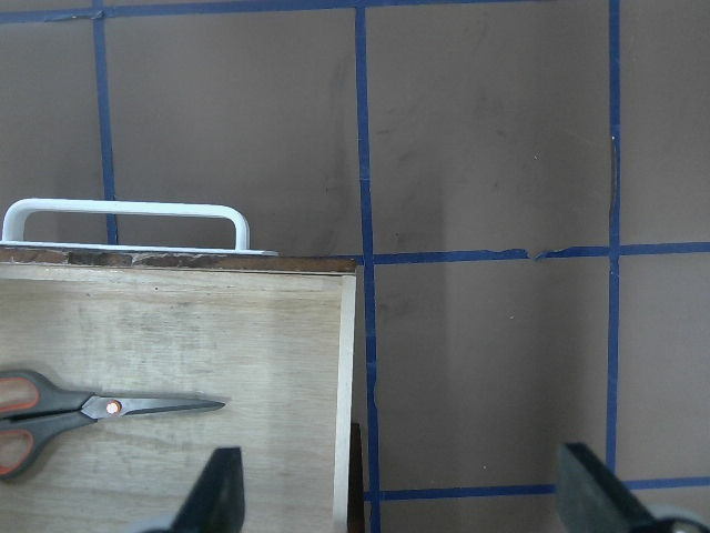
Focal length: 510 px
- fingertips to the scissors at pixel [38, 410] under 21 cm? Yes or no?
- No
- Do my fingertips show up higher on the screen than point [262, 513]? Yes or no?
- Yes
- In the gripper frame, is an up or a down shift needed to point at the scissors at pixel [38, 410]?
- Down
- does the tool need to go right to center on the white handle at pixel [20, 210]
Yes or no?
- No
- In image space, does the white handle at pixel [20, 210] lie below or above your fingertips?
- Above
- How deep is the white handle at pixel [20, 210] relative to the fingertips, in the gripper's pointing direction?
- About 0.197 m
